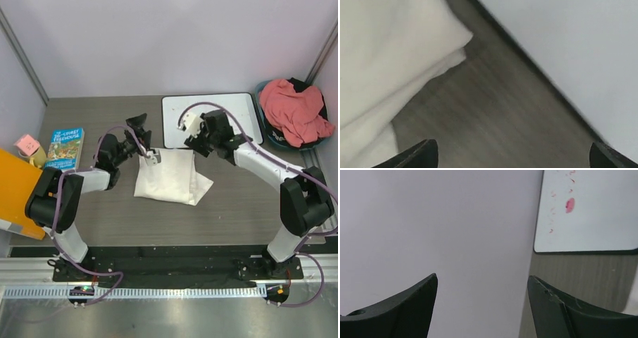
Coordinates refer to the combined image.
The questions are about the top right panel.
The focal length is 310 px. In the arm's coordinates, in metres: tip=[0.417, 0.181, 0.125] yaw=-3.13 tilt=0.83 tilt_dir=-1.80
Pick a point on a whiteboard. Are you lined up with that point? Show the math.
Whiteboard: pixel (605, 8)
Where the gripper would land if lowered vertically: (480, 122)
Gap right in the picture: about 0.107 m
Gap up in the picture: about 0.098 m
Picture right, in the arm's axes = (cos(yaw), sin(yaw)) = (cos(-3.13), sin(-3.13)) = (-1.000, -0.012)
Picture up, in the arm's axes = (-sin(yaw), cos(yaw)) = (0.012, -1.000)
Move = gap right * picture right + gap up * picture up = 0.107 * (-1.000, -0.012) + 0.098 * (0.012, -1.000) = (-0.106, -0.099) m
Target = tip + move = (0.417, 0.181) + (-0.106, -0.099) = (0.311, 0.082) m
Distance to move = sqrt((-0.106)^2 + (-0.099)^2) = 0.145 m
Lined up (within 0.02 m)? 0.145 >= 0.02, so no
